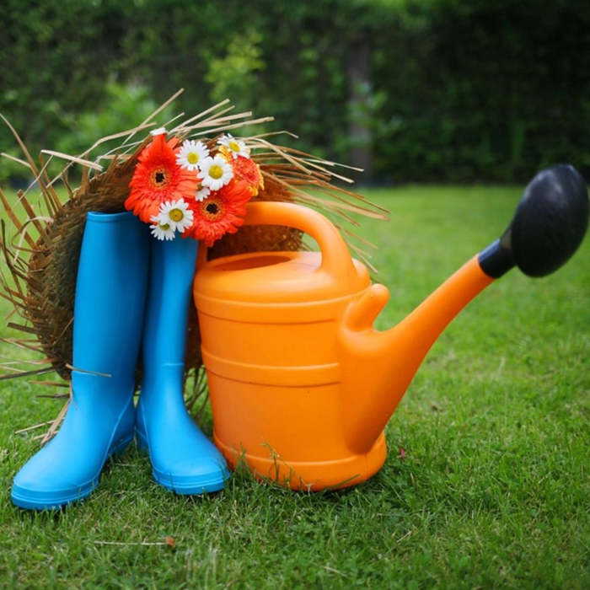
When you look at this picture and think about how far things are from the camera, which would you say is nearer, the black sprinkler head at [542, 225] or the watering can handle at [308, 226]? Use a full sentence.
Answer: In the comparison between the black sprinkler head at [542, 225] and the watering can handle at [308, 226], the closer to the camera is the black sprinkler head.
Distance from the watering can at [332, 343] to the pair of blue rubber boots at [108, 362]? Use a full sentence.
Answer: The Euclidean distance from the pair of blue rubber boots at [108, 362] to the watering can at [332, 343] measures 0.31 m.
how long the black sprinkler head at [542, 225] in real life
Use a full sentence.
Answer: Lengthwise, the black sprinkler head at [542, 225] comes in at around 0.14 m.
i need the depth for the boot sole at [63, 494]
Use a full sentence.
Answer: Measured from the camera, the boot sole at [63, 494] is 1.34 m away.
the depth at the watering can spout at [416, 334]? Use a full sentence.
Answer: From where the picture was taken, the watering can spout at [416, 334] is about 1.31 m away.
